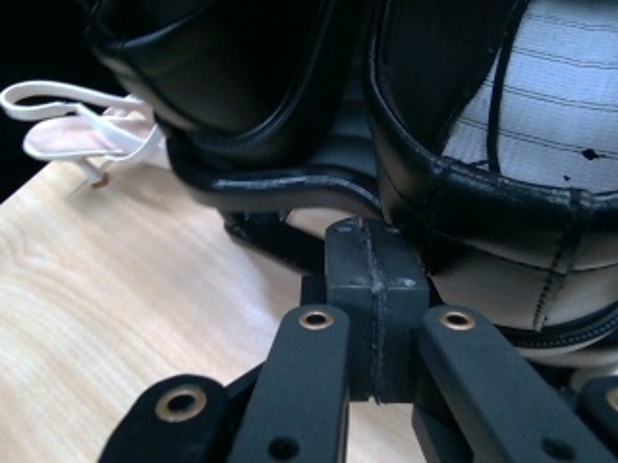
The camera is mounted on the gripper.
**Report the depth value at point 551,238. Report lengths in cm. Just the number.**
7.0

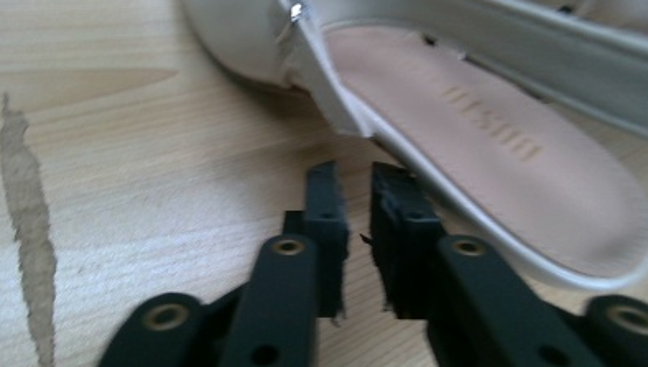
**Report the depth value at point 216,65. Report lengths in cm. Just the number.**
14.3

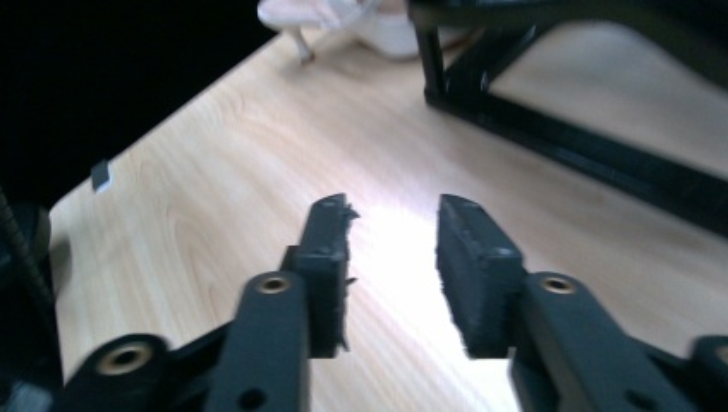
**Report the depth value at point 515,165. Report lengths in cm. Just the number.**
25.6

